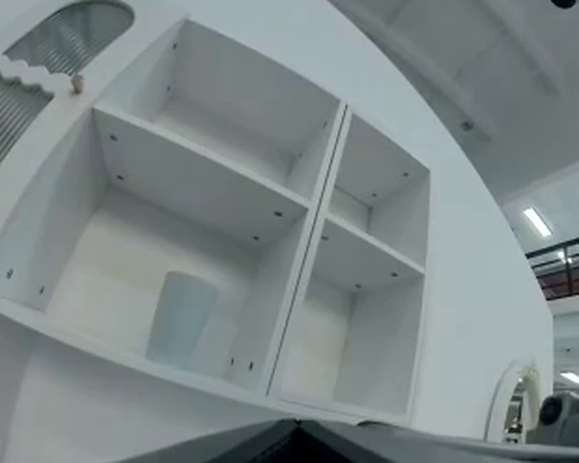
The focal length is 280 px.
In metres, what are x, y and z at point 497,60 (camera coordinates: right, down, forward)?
(2.501, -2.197, 2.823)

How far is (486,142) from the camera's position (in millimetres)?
4011

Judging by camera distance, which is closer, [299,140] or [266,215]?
[266,215]

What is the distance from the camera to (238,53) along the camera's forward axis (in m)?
0.58

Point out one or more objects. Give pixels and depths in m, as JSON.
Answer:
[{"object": "pale cup", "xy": [183, 320], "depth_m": 0.344}]

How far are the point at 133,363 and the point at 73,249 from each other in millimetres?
355

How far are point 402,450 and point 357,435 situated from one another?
0.060ft

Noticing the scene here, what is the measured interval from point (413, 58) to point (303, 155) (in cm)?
389.5

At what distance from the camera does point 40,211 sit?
0.34m

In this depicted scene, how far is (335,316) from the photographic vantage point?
2.255 ft

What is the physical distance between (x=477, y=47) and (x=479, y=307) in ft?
11.56

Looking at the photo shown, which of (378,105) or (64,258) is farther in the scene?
(378,105)

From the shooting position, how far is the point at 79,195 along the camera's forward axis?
1.454 ft

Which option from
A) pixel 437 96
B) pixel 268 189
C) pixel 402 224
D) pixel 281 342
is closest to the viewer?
pixel 281 342

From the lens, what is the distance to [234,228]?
602 millimetres

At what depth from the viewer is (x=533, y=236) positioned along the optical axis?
4194 mm

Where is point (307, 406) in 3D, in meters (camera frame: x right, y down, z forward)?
(0.025, 0.243, 0.345)

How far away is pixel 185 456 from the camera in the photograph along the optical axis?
0.209 ft
